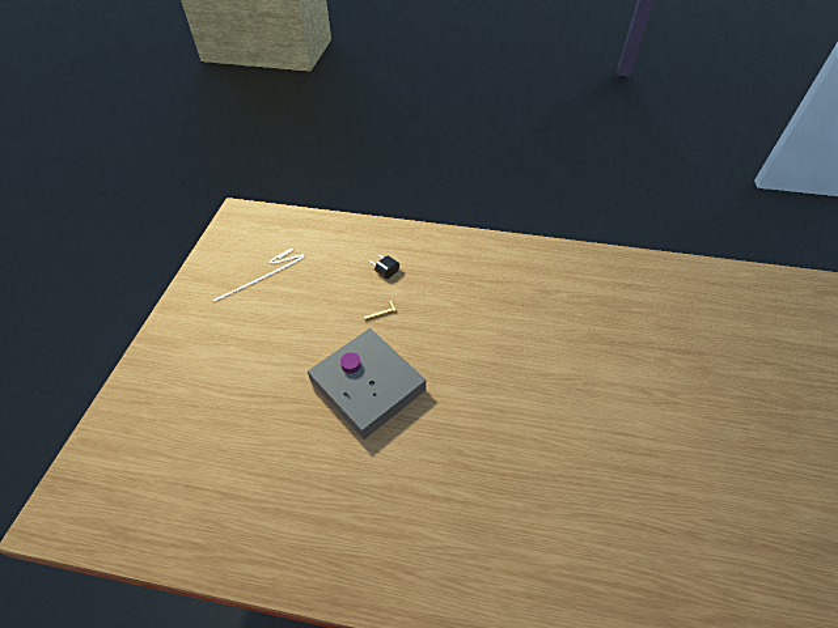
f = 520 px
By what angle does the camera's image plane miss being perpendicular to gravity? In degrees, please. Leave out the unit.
39
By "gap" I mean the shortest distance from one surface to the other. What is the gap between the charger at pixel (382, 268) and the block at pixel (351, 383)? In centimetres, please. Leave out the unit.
11.1
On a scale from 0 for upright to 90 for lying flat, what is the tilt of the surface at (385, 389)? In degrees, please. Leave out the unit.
90
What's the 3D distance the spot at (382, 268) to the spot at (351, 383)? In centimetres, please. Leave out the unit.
21.1
